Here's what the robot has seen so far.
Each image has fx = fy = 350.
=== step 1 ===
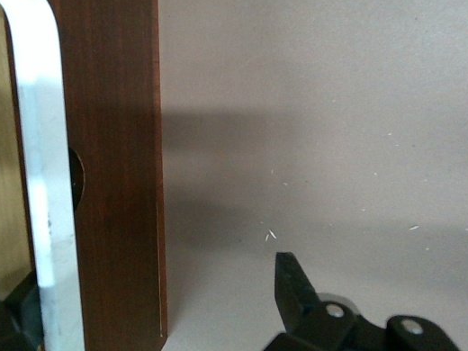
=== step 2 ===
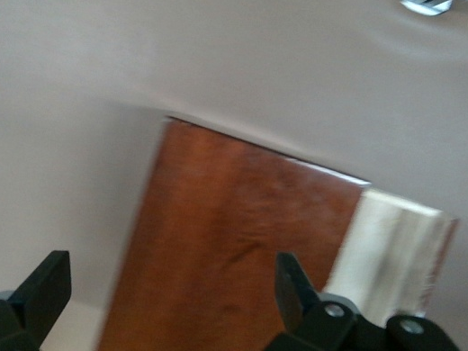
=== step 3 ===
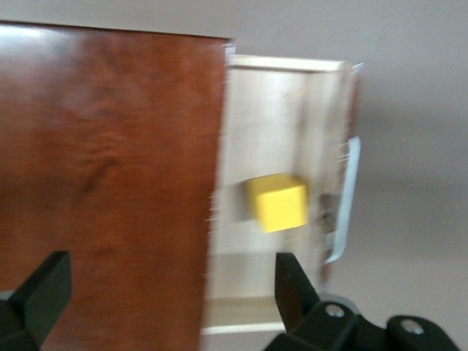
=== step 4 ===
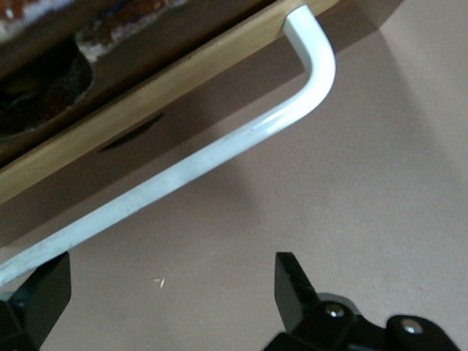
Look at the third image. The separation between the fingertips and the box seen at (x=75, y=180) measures 180 mm.
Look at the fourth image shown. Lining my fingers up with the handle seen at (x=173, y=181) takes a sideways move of 4 mm to the right.
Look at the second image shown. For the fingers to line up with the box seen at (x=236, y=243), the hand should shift 62 mm to the right.
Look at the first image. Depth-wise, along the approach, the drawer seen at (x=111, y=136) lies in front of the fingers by 42 mm.
